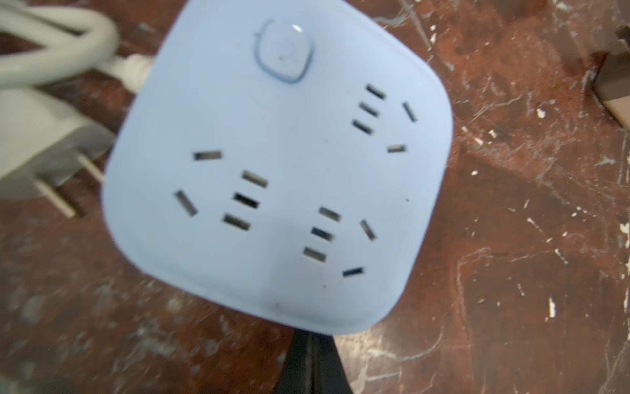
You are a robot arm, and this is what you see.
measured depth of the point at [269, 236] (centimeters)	7
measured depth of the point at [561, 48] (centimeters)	14
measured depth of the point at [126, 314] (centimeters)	8
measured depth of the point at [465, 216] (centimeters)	12
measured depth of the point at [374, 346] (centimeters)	11
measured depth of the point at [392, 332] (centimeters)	11
